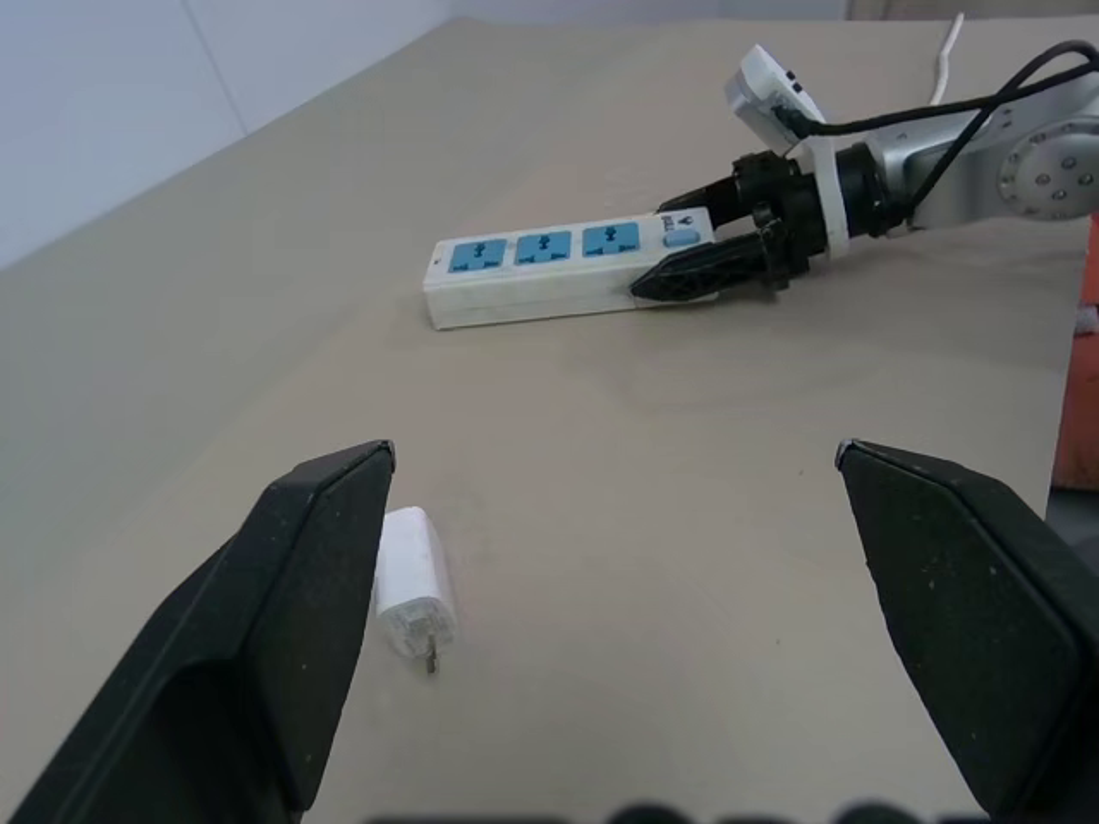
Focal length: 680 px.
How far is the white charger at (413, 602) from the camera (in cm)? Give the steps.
Real size ≈ 6.0 cm
Edge pixels: (399, 508), (422, 661)
Size in pixels = √((422 - 399)² + (661 - 508)²) = 155 px
Depth = focal length × real size / size in pixels = 680 × 6.0 / 155 = 26.3 cm
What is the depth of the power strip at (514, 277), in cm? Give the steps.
Real size ≈ 13.8 cm
Edge pixels: (422, 289), (663, 258)
Size in pixels = √((663 - 422)² + (289 - 258)²) = 243 px
Depth = focal length × real size / size in pixels = 680 × 13.8 / 243 = 38.6 cm
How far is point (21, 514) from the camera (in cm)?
35.6
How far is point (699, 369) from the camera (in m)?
0.352
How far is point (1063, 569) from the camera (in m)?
0.064
